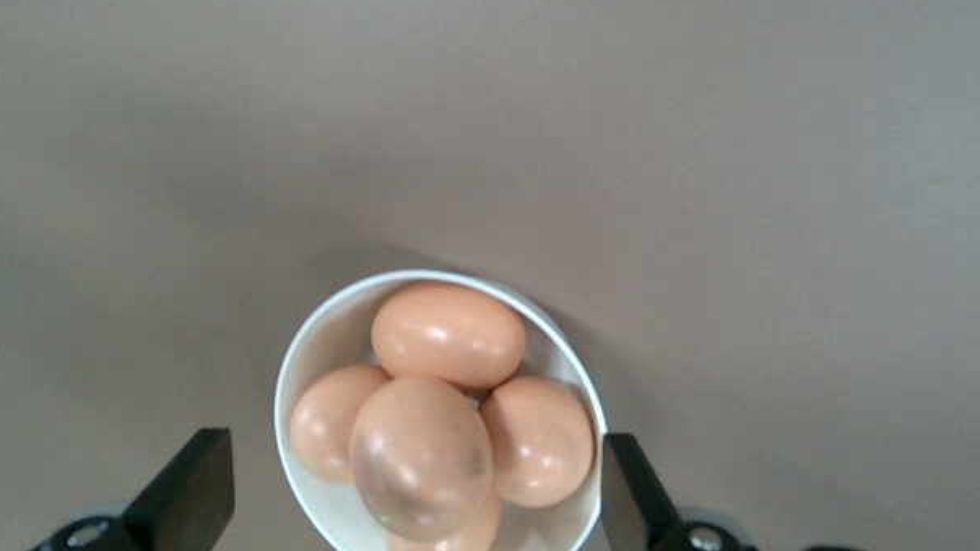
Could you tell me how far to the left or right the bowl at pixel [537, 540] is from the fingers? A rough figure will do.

right 37 millimeters

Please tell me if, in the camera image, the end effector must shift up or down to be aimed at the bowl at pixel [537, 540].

down

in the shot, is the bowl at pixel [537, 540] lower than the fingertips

yes

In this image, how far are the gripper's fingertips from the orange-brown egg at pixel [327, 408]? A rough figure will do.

69 millimeters

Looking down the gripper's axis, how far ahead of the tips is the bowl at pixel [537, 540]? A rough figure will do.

49 millimeters

